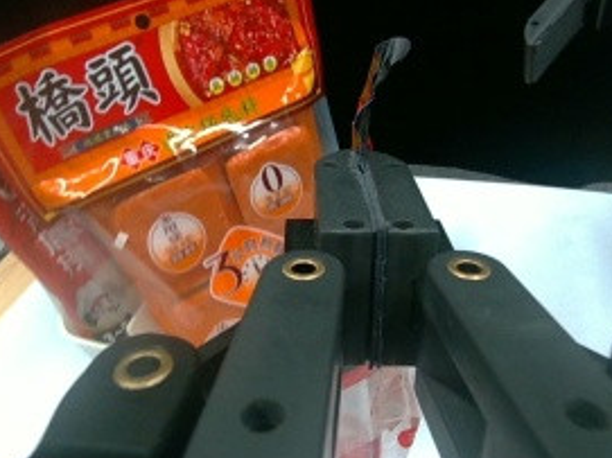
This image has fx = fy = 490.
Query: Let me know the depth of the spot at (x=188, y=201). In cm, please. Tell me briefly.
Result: Depth: 28.7 cm.
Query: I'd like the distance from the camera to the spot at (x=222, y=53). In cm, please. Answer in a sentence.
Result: I'd estimate 27.2 cm.
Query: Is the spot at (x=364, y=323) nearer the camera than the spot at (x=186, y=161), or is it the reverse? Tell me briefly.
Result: Looks like the spot at (x=364, y=323).
